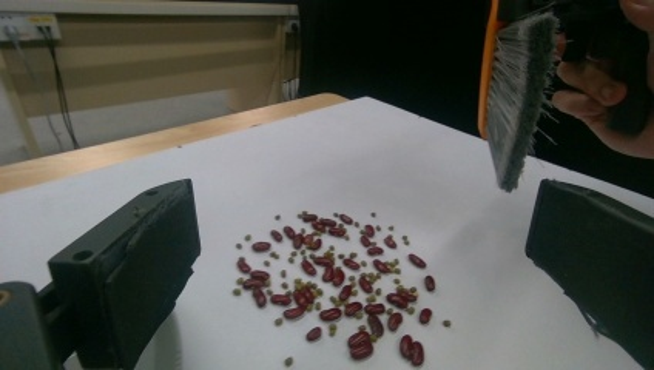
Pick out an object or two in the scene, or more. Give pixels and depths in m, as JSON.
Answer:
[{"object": "beans", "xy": [346, 292], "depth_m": 0.256}, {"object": "brush", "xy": [515, 99], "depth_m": 0.238}]

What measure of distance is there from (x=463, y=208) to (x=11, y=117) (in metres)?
1.58

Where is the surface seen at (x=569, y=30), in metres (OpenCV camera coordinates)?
(0.185, -0.118, 0.253)

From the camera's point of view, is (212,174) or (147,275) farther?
(212,174)

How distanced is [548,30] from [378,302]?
0.691 feet

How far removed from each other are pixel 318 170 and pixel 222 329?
0.756 ft

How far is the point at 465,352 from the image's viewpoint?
227 millimetres

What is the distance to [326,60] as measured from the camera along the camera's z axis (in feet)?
4.55

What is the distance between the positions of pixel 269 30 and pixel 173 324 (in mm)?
1689

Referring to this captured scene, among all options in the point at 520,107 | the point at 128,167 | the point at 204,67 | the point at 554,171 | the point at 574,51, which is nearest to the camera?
the point at 520,107

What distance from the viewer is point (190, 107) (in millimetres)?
1584

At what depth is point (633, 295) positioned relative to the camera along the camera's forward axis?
0.07 metres

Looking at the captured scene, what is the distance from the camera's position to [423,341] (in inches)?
9.10

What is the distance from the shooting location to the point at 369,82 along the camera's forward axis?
1.20 meters

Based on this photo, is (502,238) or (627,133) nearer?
(627,133)

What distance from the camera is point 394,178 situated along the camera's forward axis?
418mm

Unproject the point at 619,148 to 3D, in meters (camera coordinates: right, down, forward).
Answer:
(0.241, -0.030, 0.273)

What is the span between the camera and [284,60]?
179.2 cm
